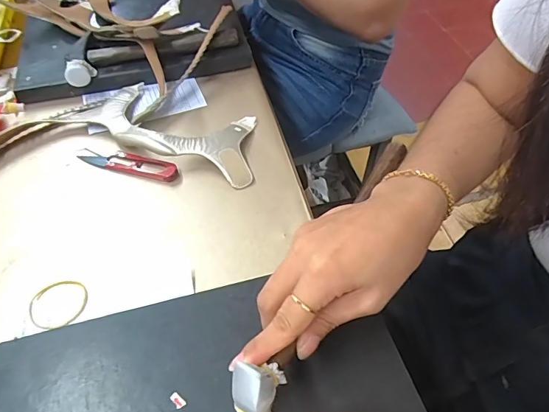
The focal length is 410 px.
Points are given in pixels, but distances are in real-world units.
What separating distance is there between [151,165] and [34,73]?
0.216 meters

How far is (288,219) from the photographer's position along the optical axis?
1.327 ft

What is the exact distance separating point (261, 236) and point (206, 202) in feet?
0.228

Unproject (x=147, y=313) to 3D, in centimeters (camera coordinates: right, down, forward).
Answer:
(-10.0, 8.4, 32.5)

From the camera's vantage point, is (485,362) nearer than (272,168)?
Yes

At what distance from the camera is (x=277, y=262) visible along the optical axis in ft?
1.244

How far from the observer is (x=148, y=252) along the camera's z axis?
383 mm

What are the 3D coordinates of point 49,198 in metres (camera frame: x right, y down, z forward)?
(-0.235, -0.008, 0.428)

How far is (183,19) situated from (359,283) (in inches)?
17.72

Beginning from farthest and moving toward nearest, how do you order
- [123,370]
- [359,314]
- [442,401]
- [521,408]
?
[442,401], [521,408], [123,370], [359,314]

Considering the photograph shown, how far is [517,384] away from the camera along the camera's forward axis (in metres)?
0.345

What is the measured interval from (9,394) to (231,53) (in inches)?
17.13

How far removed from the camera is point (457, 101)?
0.369 meters

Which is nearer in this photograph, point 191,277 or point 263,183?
point 191,277

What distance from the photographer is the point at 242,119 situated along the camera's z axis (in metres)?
0.490

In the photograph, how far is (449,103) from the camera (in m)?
0.373

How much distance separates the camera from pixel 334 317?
0.265 meters

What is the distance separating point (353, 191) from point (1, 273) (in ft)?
2.931

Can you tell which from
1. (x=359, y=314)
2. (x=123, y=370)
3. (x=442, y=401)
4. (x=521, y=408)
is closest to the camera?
(x=359, y=314)

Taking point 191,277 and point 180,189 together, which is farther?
point 180,189

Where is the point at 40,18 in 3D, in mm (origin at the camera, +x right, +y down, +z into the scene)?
(-325, -261, 566)

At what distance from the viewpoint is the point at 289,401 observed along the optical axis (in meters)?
0.288

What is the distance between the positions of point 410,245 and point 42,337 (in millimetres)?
278
